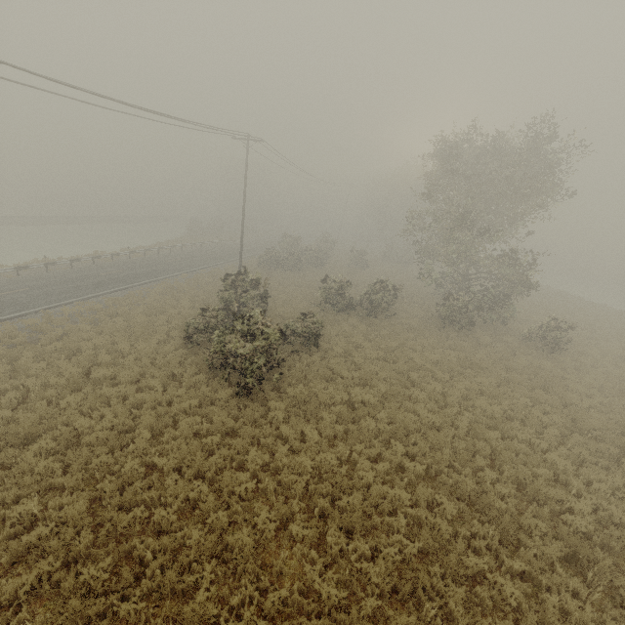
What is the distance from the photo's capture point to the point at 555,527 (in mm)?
8625

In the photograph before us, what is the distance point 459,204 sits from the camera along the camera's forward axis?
20.7m

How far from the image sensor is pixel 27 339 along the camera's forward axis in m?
14.9

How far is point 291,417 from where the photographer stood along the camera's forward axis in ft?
35.3

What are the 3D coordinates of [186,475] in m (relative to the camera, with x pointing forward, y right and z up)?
(8.60, -3.48, -4.48)

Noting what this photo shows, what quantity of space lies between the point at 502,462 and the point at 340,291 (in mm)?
14045

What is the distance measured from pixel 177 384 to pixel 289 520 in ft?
24.1

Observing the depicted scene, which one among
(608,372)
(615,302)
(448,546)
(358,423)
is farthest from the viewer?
(615,302)

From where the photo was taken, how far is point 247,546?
6.71 m

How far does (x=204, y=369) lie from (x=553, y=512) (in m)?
12.9

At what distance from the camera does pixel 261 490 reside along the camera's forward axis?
8625mm

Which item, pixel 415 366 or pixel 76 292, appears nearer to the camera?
pixel 415 366

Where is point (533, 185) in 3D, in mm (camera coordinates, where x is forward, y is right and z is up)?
(19797, 14012, 8073)

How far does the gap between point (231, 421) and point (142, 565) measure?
14.9 feet

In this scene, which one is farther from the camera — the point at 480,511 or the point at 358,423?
the point at 358,423

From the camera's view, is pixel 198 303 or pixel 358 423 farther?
pixel 198 303

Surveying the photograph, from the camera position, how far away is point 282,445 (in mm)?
9977

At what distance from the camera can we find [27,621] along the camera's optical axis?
5703mm

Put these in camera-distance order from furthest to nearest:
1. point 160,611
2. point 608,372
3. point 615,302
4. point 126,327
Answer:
point 615,302 → point 608,372 → point 126,327 → point 160,611

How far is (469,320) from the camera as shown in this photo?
71.5ft

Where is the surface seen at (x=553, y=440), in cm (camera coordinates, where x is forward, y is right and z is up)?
(1180, 909, -485)

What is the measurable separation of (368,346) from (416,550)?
11.2 metres
